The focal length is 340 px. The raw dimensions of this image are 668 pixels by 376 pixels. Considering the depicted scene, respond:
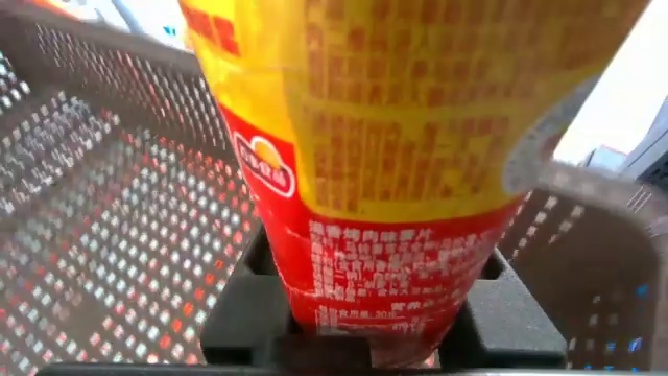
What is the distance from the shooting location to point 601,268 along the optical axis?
16.0 cm

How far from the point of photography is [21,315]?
0.246 metres

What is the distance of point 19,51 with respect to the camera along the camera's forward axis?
31.6cm

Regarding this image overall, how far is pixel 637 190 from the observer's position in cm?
15.4

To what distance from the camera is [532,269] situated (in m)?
0.192

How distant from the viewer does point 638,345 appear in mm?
128

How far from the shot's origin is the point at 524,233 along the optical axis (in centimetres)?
18.3

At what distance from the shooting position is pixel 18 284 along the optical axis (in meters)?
0.261

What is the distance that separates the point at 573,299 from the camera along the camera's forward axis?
17.6 cm
